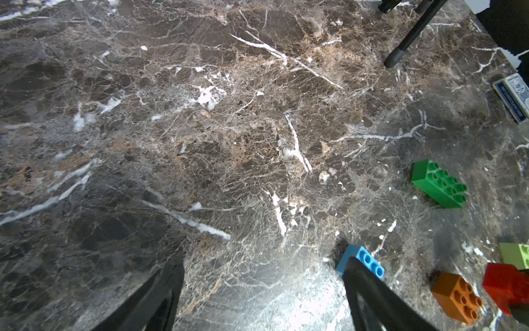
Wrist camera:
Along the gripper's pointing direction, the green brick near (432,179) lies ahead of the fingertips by 0.138 m.
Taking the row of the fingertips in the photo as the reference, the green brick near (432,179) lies above it.
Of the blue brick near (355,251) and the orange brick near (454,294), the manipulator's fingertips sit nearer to the blue brick.
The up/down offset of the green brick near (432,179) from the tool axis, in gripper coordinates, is 0.040 m down.
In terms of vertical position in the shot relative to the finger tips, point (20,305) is further down.
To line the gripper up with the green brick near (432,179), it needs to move 0.221 m to the right.
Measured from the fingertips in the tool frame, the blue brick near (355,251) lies 0.097 m to the right, 0.074 m down and 0.067 m forward.
